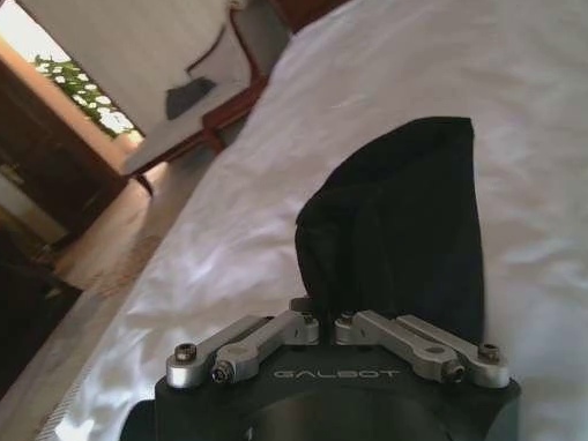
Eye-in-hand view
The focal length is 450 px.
farther from camera (pixel (417,102) vs pixel (578,134)) - pixel (417,102)
depth of the bed seen at (557,95) - 47 cm
pixel (32,122) vs pixel (303,21) nearer camera - pixel (303,21)
pixel (20,309) distance from lens - 319 cm
depth of pixel (81,306) - 299 cm
pixel (542,225) depth value - 37 cm
